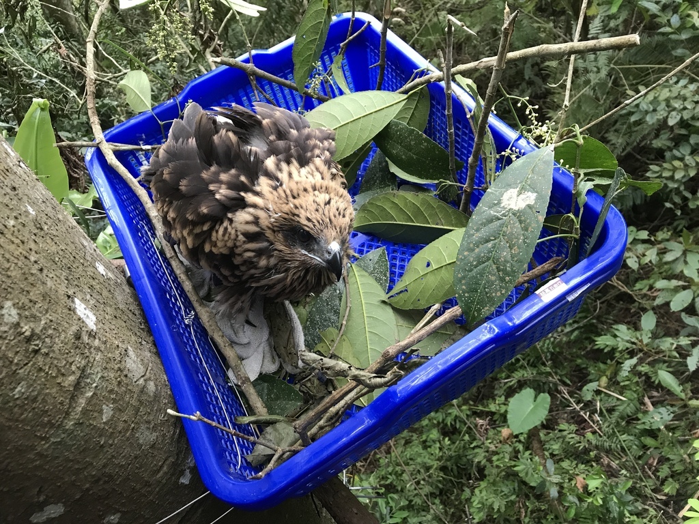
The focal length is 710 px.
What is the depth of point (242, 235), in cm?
73.2
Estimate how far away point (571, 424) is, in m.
1.01
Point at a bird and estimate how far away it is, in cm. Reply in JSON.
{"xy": [254, 202], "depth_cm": 72.1}
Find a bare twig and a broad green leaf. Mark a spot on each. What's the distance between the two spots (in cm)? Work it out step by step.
Bare twig: at (532, 53), depth ≈ 68.8 cm
Broad green leaf: at (502, 234), depth ≈ 68.4 cm
Offset across the image ≈ 17.7 cm
Depth offset = 68.8 − 68.4 = 0.4 cm
Total distance = √(offset across the image² + depth offset²) = √(17.7² + 0.4²) = 17.7 cm
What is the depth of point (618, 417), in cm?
98.1
